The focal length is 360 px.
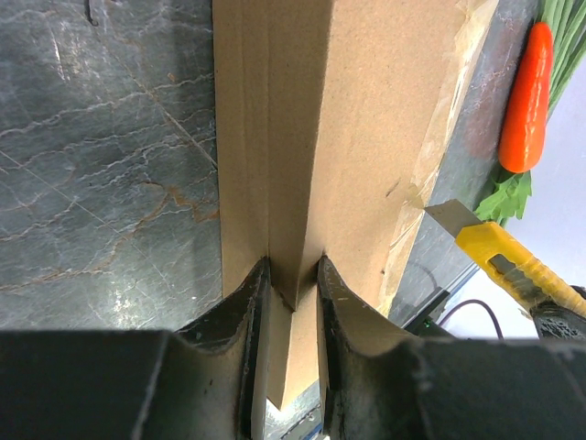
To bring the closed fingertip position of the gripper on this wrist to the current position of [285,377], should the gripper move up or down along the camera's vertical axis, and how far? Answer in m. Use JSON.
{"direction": "down", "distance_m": 0.049}

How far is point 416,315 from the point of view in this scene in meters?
0.55

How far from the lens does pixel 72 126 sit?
9.8cm

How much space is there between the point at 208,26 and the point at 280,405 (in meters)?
0.16

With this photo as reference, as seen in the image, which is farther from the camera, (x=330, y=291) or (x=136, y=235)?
(x=136, y=235)

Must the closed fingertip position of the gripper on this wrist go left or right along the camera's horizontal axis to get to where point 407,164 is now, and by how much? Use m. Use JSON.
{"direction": "right", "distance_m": 0.047}

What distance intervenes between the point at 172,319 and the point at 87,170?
0.273 feet

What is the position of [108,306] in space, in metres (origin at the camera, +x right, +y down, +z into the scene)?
(-0.072, 0.033, 0.135)

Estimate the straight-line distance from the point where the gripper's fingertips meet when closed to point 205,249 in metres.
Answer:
0.04

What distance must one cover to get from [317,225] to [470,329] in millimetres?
876

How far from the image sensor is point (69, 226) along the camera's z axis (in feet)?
0.36

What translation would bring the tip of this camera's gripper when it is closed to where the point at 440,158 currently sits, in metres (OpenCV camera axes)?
(0.069, -0.049, 0.018)

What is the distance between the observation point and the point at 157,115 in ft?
0.37

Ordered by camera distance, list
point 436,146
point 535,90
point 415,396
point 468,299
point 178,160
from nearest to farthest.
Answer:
1. point 415,396
2. point 178,160
3. point 436,146
4. point 535,90
5. point 468,299

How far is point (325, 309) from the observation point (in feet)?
0.32

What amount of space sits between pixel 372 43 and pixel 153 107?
0.07 metres

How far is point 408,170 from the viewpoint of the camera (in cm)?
15.0

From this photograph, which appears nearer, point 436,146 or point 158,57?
point 158,57

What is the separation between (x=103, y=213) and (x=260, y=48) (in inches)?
2.82

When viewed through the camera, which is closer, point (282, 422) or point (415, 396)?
point (415, 396)

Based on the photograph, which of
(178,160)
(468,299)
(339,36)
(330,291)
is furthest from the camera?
(468,299)

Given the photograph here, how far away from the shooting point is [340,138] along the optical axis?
0.10m

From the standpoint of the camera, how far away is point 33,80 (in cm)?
8.7

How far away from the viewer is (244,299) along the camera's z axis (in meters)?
0.10

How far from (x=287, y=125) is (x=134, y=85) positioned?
4.7 centimetres

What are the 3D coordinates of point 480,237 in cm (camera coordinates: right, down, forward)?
(8.3, 0.8, 16.4)

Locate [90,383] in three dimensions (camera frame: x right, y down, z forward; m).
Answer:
(-0.018, 0.014, 0.031)
